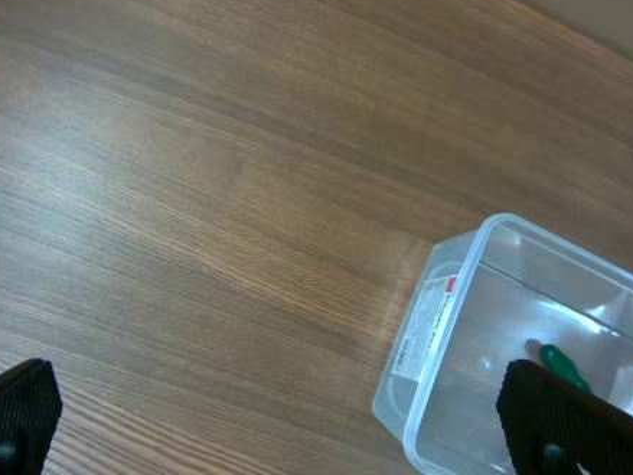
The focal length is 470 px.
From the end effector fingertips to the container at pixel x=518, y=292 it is 40 centimeters.
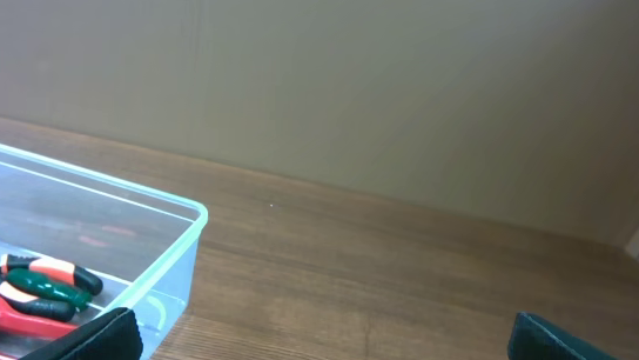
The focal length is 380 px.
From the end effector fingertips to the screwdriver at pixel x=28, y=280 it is 33 centimeters.
